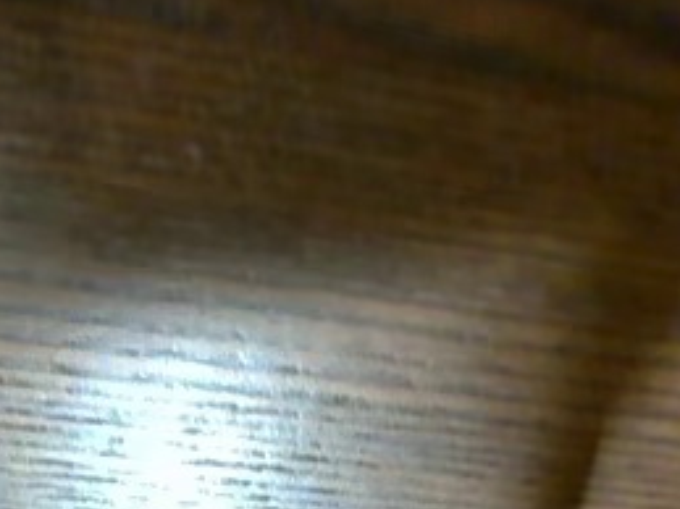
please estimate depth for the point at [161, 59]
Measure in cm. Answer in JSON. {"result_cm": 7.0}
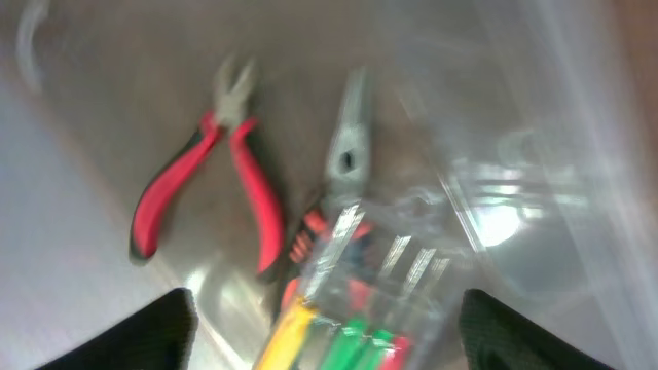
please estimate depth for the point at [177, 348]
Measure in cm. Answer in JSON. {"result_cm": 8.5}
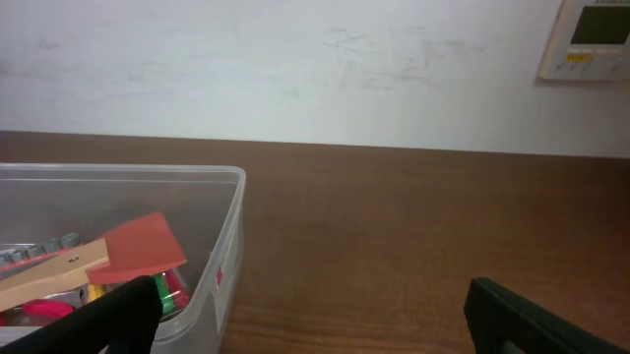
please estimate depth for the point at [522, 148]
Measure in cm. Answer in JSON. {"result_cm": 57.5}
